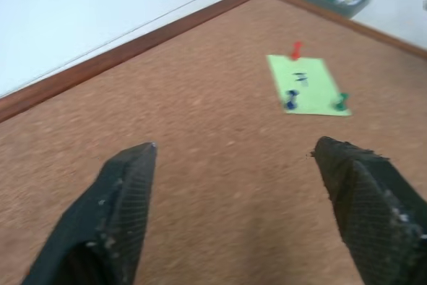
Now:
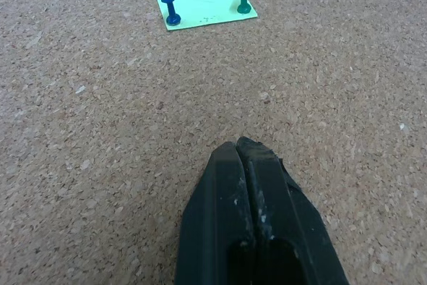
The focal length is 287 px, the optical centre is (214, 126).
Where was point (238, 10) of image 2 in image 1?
[335, 107]
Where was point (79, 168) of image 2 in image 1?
[233, 197]
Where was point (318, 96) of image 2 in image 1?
hidden
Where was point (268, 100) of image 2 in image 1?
hidden
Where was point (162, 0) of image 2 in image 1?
[289, 93]
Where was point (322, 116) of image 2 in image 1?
hidden
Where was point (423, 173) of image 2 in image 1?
out of view
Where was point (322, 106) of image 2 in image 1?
hidden
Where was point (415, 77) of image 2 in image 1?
out of view
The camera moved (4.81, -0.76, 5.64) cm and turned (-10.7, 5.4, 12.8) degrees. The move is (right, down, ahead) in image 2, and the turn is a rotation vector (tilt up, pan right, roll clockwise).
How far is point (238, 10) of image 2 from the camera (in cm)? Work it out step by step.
Same point in image 1: (335, 107)
Lens distortion: small
With the camera's turn undone = (335, 107) rotated by (10.7, -5.4, -12.8) degrees = (295, 30)
Parallax in x = 295 - 238 = 57 px
Pixels from centre = 295 - 214 = 81 px
Depth = (focal length × move right - pixels from centre × move ahead) / parallax = (287 × 4.81 - 81 × 5.64) / 57 = (1380.47 - 456.84) / 57 = 923.63 / 57 = 16.2 cm
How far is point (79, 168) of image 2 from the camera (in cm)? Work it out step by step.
Same point in image 1: (233, 197)
Lens distortion: small
With the camera's turn undone = (233, 197) rotated by (10.7, -5.4, -12.8) degrees = (215, 139)
Parallax in x = 215 - 79 = 136 px
Pixels from centre = 215 - 214 = 1 px
Depth = (focal length × move right - pixels from centre × move ahead) / parallax = (287 × 4.81 - 1 × 5.64) / 136 = (1380.47 - 5.64) / 136 = 1374.83 / 136 = 10.1 cm
